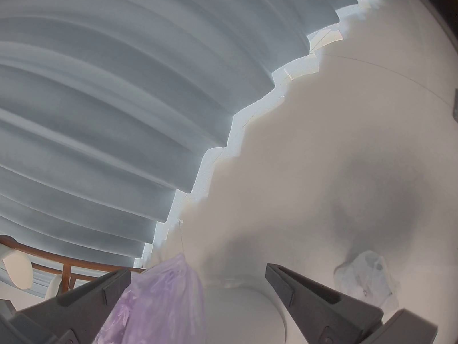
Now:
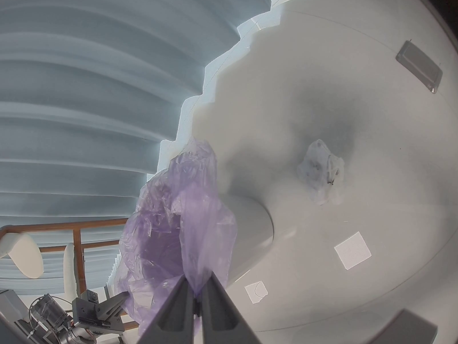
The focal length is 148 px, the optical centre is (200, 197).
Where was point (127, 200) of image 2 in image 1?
[131, 242]
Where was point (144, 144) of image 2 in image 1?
[158, 190]
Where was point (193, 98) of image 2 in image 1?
[215, 149]
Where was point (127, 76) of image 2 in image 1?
[147, 117]
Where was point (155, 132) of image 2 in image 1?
[169, 181]
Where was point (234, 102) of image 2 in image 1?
[261, 162]
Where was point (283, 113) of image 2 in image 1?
[323, 188]
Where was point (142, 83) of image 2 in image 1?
[162, 127]
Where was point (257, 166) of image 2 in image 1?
[280, 254]
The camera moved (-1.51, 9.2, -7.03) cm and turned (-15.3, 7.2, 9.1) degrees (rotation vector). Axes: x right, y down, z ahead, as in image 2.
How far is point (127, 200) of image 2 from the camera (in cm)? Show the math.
In image 1: (131, 242)
Lens distortion: too large to triangulate
Depth by eye: about 87.3 cm
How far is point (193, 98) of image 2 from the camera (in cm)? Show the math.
In image 1: (215, 149)
Lens distortion: too large to triangulate
Depth by eye: about 53.6 cm
